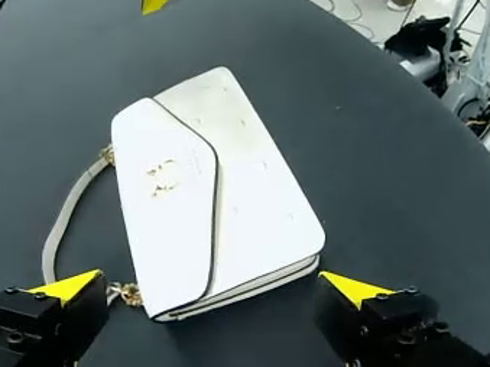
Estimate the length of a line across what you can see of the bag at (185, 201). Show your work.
Real size ≈ 13.4 cm
Opposite edges: (125, 226), (284, 162)
Apparent size = √((284 − 125)² + (226 − 162)²) = 171 px
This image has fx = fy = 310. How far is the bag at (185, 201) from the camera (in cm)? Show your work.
Depth = focal length × real size / apparent size = 310 × 13.4 / 171 = 24.3 cm
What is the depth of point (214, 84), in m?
0.29
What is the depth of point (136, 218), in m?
0.23
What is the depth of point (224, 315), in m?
0.23
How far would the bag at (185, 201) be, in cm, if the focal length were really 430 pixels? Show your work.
Depth = focal length × real size / apparent size = 430 × 13.4 / 171 = 33.7 cm
